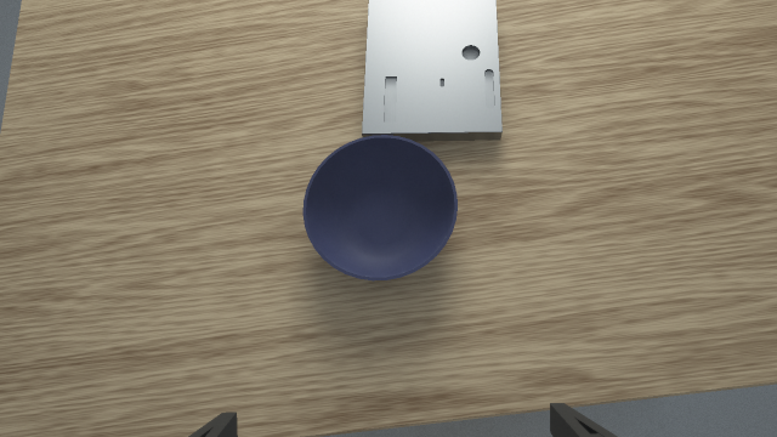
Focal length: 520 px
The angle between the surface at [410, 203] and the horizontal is 2°.
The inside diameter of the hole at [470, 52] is 20 millimetres.
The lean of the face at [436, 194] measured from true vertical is 46°.
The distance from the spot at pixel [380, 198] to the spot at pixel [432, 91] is 129 millimetres.
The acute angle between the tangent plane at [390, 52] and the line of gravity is 90°.
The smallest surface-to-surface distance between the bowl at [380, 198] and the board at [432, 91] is 21 millimetres.
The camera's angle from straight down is 20°.
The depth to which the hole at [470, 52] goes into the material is 7 millimetres.
